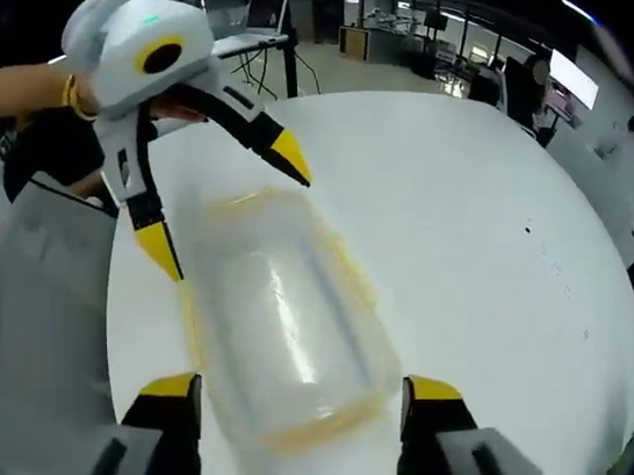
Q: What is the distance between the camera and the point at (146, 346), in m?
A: 0.178 m
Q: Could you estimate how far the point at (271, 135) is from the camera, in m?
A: 0.165 m
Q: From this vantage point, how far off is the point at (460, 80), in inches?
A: 125.3 in
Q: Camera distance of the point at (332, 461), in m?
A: 0.131 m
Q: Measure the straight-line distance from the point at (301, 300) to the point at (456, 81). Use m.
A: 4.982 m
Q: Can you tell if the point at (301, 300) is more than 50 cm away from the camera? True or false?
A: false
